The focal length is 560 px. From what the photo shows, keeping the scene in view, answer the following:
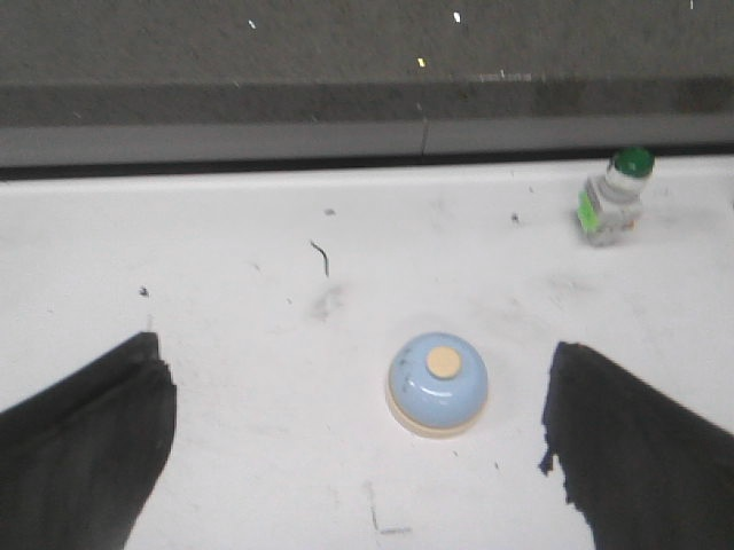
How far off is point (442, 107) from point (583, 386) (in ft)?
1.136

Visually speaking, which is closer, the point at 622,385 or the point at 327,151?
the point at 622,385

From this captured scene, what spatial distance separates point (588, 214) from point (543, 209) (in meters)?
0.045

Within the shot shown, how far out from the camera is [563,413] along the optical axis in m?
0.097

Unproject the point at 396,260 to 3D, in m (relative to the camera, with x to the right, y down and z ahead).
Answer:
(0.021, 0.008, 0.417)

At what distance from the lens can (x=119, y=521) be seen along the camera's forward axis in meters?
0.082

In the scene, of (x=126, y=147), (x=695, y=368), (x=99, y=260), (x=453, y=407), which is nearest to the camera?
(x=453, y=407)

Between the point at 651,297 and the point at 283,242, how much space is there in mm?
269

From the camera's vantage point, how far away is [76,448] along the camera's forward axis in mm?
73

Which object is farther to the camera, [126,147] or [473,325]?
[126,147]

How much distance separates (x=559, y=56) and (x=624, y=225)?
0.430ft

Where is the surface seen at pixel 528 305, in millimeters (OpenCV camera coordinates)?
(113, 39, 397)

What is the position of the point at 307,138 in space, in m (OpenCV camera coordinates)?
(-0.048, -0.088, 0.446)

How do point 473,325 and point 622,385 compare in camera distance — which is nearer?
point 622,385

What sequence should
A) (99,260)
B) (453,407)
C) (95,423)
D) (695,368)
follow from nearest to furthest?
(95,423)
(453,407)
(695,368)
(99,260)

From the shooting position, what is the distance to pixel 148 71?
38.7cm

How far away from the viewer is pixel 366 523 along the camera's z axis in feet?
1.017

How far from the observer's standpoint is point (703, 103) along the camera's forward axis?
1.405 ft

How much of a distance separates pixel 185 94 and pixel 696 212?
400mm

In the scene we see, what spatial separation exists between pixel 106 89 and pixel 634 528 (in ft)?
1.310

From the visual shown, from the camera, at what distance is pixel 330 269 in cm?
41.0

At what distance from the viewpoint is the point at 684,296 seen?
1.327 ft

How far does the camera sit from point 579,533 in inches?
12.23
